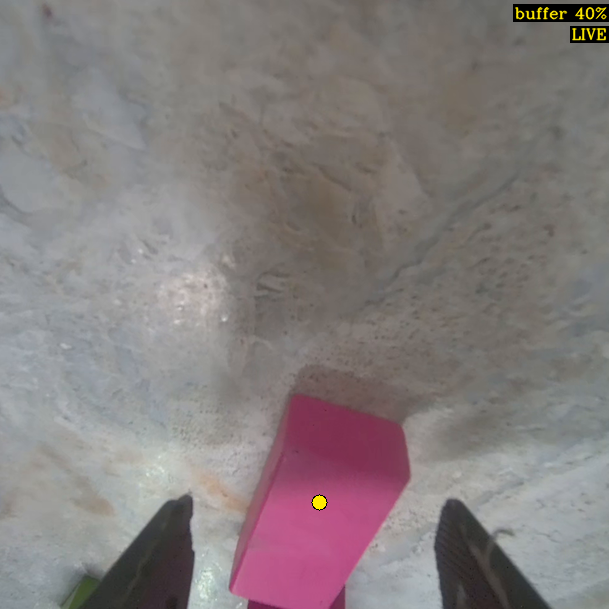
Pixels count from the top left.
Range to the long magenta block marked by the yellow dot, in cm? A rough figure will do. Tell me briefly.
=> Close to 10 cm.
